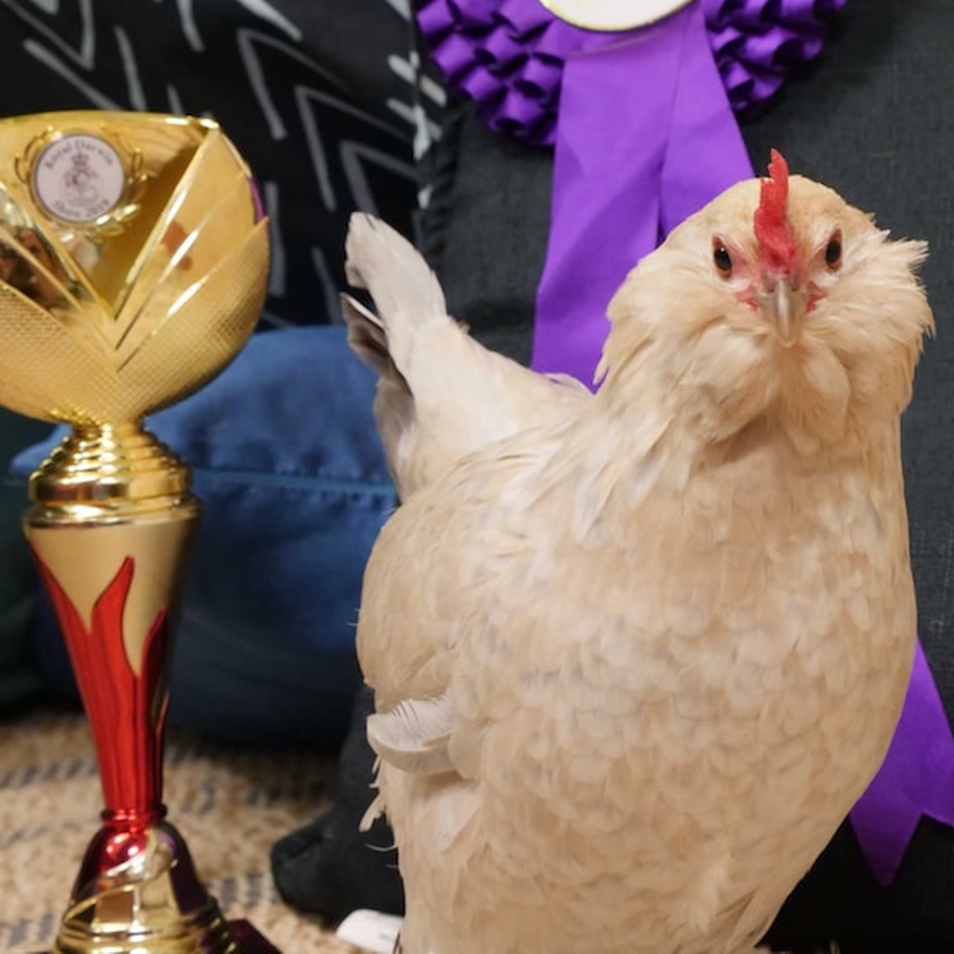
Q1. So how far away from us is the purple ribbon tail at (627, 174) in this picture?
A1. Approx. 84.8 centimetres.

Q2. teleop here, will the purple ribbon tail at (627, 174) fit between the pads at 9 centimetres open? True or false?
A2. True.

